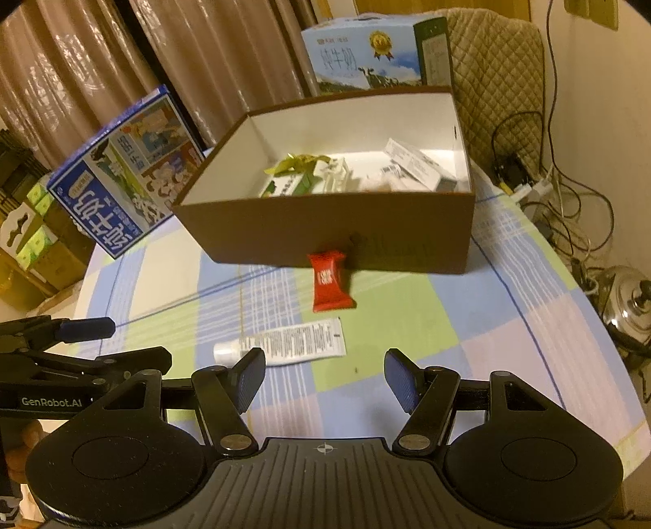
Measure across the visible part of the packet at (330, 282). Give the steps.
Physical size ≈ 6.4 cm
Edges: (327, 252), (334, 310)
Size in pixels = √((334 − 327)² + (310 − 252)²) = 58 px
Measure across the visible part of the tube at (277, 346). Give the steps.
Physical size ≈ 14.2 cm
Edges: (213, 357), (343, 336)
Size in pixels = √((343 − 213)² + (357 − 336)²) = 132 px
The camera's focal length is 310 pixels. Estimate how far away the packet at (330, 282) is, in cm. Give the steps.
Distance = focal length × physical size ÷ size in pixels = 310 × 6.4 ÷ 58 = 34.2 cm
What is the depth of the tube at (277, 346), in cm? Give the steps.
Distance = focal length × physical size ÷ size in pixels = 310 × 14.2 ÷ 132 = 33.3 cm
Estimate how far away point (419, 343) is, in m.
0.285
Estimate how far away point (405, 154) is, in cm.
39.4
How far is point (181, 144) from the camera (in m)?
0.458
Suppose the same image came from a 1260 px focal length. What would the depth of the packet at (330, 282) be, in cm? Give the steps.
Distance = focal length × physical size ÷ size in pixels = 1260 × 6.4 ÷ 58 = 139.0 cm
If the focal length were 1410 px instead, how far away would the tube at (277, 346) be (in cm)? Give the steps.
Distance = focal length × physical size ÷ size in pixels = 1410 × 14.2 ÷ 132 = 151.7 cm
